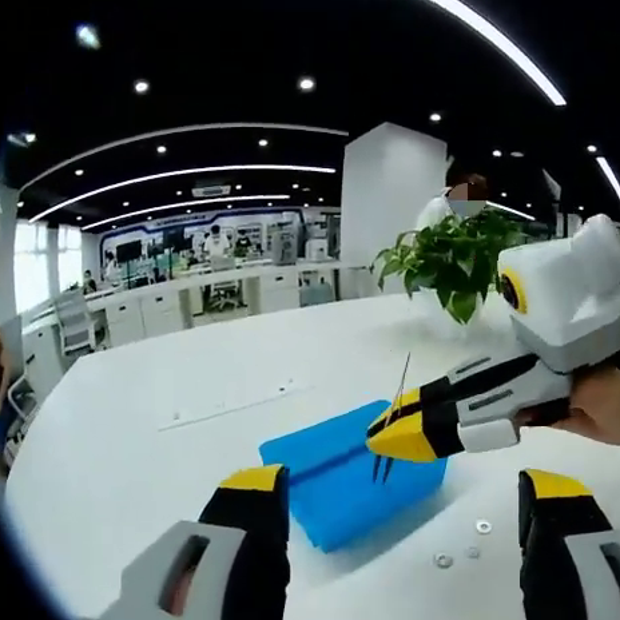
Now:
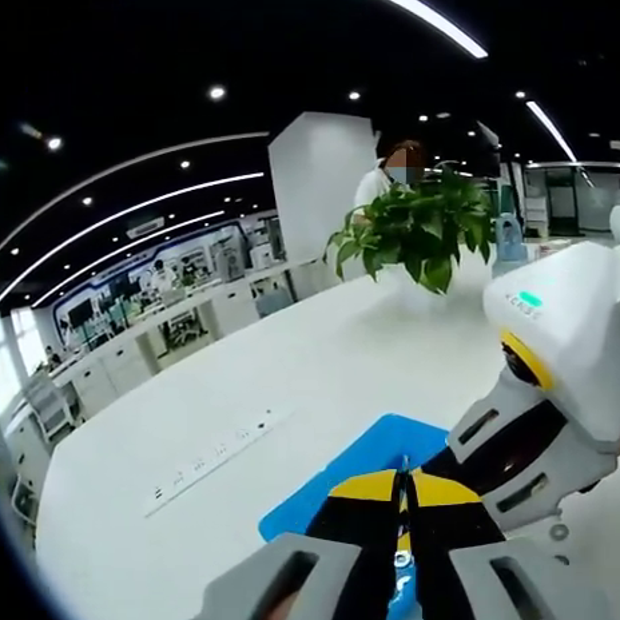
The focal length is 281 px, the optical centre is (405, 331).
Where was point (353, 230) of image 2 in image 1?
[401, 250]
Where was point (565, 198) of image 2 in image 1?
hidden
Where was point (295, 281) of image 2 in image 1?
[342, 281]
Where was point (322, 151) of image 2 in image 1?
[395, 164]
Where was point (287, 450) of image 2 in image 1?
[297, 412]
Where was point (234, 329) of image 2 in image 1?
[273, 309]
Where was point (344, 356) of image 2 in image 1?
[365, 355]
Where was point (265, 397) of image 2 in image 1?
[290, 369]
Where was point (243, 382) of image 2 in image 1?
[275, 354]
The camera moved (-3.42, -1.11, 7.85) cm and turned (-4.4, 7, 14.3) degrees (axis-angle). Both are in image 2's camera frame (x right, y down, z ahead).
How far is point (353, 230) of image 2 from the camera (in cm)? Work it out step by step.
In image 1: (401, 250)
Lens distortion: too large to triangulate
Depth by eye ≈ 58.1 cm
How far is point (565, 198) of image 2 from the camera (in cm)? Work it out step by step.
In image 1: hidden, so can't triangulate
Depth by eye ≈ 434.3 cm
